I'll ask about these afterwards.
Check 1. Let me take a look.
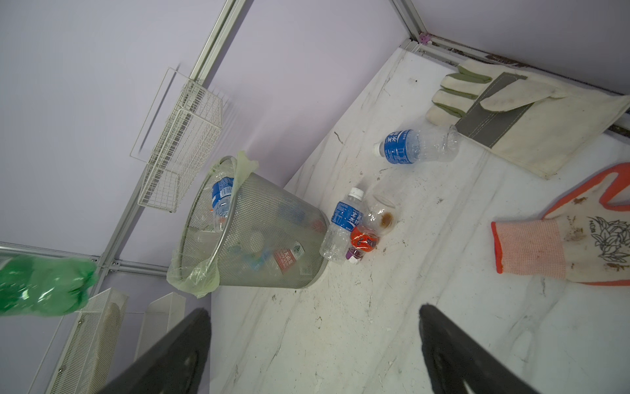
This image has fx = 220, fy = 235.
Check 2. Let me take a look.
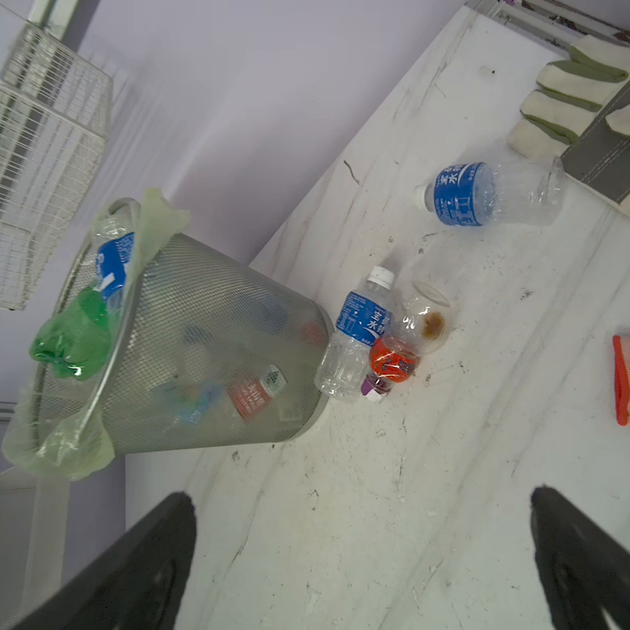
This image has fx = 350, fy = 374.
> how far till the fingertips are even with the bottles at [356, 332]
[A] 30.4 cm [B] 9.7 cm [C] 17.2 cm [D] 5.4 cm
[A] 30.4 cm
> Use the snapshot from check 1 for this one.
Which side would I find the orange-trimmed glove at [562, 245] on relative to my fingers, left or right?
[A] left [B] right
[B] right
